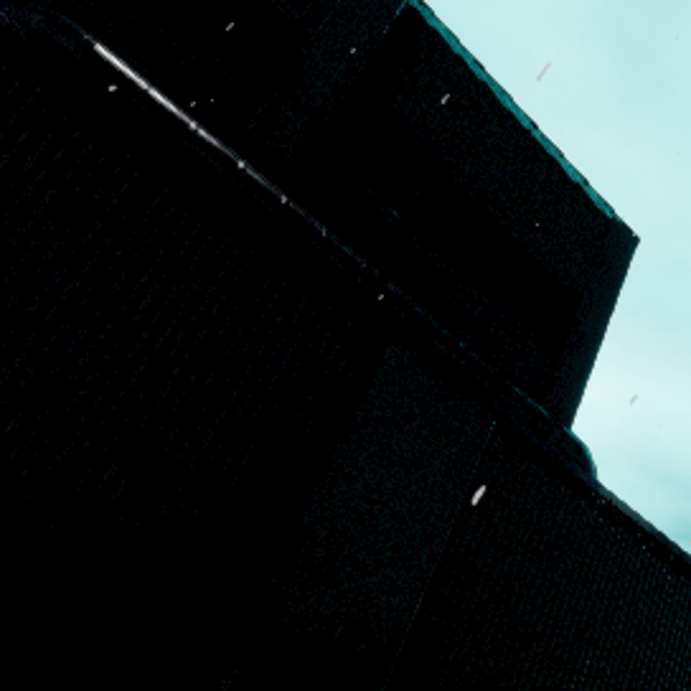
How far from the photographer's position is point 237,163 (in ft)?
41.3

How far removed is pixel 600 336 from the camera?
703 inches

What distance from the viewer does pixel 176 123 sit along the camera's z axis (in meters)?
12.1

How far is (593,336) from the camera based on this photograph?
1773cm

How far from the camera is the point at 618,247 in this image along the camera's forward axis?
18.5 metres
